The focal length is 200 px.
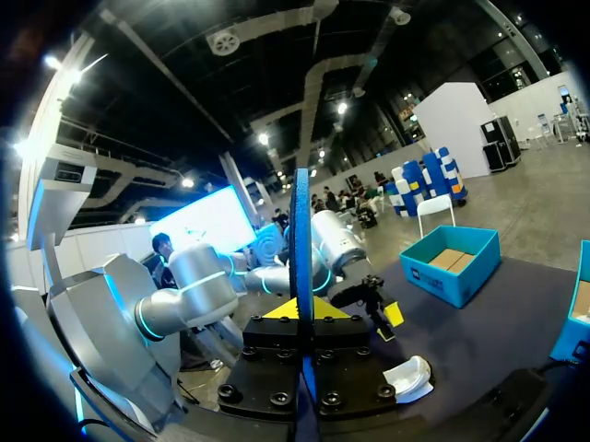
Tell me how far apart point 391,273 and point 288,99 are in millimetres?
5909

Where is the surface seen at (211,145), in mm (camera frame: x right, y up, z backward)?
(-3091, 2620, -5299)

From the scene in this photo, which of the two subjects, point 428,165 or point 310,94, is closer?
point 428,165

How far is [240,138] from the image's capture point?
5.759m

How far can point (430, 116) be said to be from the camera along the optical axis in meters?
4.457

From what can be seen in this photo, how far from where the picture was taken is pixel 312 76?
169.22 inches

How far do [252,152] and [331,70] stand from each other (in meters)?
4.031

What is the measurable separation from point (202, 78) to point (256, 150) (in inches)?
145.19

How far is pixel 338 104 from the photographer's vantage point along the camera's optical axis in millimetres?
5938

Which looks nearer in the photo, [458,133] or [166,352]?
[166,352]

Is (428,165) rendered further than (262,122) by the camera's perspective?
No

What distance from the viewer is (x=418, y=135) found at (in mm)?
5473

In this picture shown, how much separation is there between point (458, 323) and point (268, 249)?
10.139 ft

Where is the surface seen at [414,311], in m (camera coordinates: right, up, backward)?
(0.395, -0.316, -0.592)

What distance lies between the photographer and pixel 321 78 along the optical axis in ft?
14.605

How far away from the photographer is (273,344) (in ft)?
0.242

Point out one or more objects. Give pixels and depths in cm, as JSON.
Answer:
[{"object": "insole", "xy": [301, 239], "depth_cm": 9.0}]

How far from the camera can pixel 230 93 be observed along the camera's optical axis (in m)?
3.906
